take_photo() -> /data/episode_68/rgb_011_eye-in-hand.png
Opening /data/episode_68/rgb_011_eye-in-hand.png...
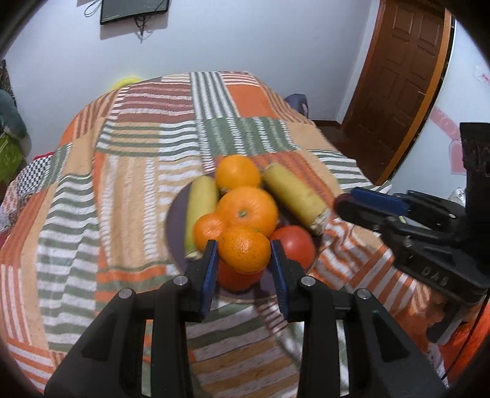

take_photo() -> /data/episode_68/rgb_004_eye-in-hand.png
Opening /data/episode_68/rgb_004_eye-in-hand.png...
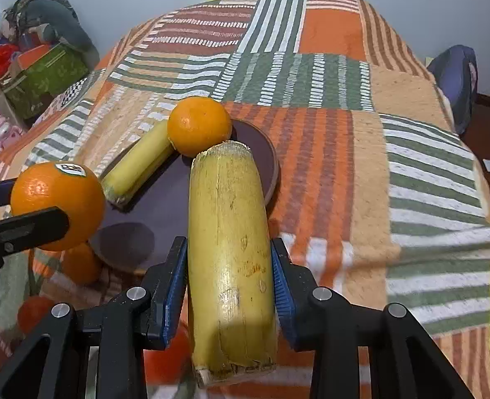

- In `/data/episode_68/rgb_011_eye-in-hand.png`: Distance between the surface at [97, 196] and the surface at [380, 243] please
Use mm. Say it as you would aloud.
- Four hundred sixteen millimetres
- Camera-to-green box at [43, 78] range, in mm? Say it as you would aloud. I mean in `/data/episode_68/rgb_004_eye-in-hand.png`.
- Nine hundred seventy-eight millimetres
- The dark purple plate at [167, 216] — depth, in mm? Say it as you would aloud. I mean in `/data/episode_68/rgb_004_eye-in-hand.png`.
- Two hundred twenty-one millimetres
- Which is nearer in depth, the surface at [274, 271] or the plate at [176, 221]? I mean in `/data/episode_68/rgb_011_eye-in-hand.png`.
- The surface at [274, 271]
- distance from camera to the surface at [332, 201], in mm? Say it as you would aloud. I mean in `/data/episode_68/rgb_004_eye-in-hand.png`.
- Two hundred two millimetres
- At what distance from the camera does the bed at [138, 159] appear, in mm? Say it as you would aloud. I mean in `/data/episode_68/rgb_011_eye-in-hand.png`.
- Two hundred seventy-five millimetres
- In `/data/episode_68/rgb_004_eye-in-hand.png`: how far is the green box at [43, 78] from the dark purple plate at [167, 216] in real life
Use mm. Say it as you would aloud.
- One thousand four hundred sixty-three millimetres
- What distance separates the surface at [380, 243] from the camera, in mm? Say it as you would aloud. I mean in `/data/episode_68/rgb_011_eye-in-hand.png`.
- Two hundred thirty-two millimetres
